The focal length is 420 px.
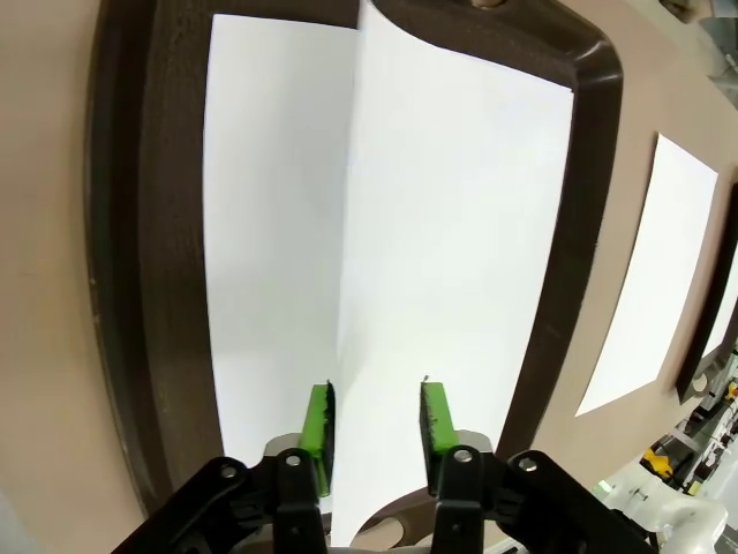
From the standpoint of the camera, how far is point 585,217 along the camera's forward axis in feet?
0.831

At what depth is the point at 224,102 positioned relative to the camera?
154 millimetres

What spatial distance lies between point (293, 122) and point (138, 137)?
0.066m

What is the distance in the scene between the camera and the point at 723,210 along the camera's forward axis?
43.2 centimetres

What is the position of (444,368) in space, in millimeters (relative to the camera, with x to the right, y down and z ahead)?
(50, 57, 261)

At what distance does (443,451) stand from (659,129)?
36.0 cm

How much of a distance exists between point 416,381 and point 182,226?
0.543 feet

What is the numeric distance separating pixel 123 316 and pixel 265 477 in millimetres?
109

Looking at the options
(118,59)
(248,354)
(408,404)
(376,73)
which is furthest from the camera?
(408,404)

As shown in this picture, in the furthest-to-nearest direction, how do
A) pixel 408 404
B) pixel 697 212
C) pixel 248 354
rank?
pixel 697 212 > pixel 408 404 > pixel 248 354

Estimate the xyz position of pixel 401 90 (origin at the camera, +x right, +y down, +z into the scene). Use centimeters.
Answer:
(1.7, -9.1, 18.4)

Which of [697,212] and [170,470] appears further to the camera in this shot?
[697,212]

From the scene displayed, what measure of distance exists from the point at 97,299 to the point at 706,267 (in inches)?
26.36

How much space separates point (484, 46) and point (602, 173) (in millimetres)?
118

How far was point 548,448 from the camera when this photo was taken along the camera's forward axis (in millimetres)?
387

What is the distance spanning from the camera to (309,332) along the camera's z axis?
0.208 m

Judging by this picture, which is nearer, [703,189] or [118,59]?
[118,59]

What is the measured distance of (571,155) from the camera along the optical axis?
0.246m

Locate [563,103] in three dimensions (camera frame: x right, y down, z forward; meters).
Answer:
(0.126, -0.113, 0.229)

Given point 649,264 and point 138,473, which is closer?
point 138,473

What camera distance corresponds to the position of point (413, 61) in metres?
0.181

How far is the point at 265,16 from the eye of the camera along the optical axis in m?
0.147

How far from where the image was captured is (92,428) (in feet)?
0.587
